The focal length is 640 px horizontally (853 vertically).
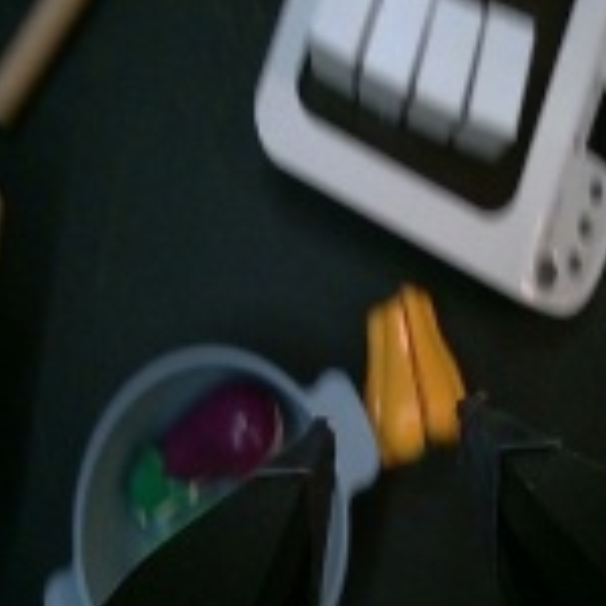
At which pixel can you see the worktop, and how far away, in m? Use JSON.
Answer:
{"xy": [111, 268], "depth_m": 0.367}

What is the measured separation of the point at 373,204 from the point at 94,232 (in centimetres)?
15.6

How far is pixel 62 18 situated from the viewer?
0.364 meters

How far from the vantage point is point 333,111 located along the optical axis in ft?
1.147

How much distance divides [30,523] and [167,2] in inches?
9.06

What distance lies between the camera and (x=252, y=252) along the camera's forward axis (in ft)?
1.186

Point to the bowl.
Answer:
[115,551]

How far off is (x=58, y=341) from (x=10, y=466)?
58 mm

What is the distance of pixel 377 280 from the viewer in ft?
1.165

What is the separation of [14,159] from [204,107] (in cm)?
10.6

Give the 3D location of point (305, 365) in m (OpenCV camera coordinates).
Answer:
(0.002, 0.026, 0.356)

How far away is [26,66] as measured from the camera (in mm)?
363

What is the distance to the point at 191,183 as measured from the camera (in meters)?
0.366

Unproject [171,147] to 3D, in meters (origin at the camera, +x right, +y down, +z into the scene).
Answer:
(-0.072, -0.065, 0.367)

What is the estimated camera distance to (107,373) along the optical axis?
0.365 meters

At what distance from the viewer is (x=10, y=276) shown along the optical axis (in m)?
0.371
